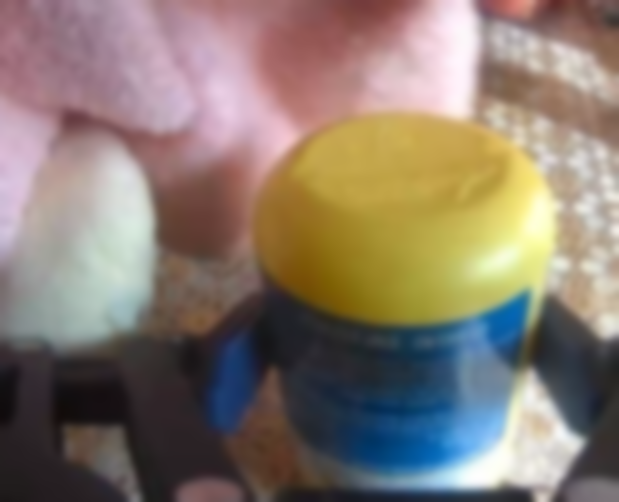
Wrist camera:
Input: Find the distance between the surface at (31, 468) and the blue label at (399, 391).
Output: 0.062 meters.
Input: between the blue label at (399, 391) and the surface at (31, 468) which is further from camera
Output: The blue label at (399, 391).
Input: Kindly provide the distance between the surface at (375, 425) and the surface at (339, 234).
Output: 0.038 meters.
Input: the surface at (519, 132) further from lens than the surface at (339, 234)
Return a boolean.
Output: True
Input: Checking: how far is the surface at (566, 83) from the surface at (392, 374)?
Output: 0.387 meters.
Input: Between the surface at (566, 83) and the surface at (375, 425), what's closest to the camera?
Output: The surface at (375, 425).
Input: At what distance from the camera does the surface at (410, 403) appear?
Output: 0.108 meters.
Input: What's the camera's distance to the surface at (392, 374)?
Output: 0.104 meters.
